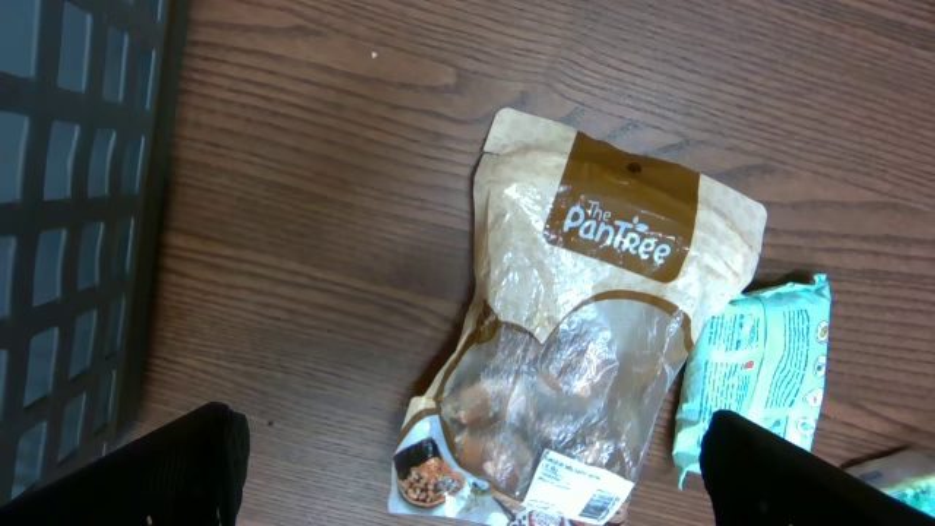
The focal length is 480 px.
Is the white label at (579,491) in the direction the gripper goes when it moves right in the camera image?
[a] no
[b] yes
[b]
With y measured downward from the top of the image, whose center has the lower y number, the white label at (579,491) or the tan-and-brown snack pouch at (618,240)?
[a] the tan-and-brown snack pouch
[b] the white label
[a]
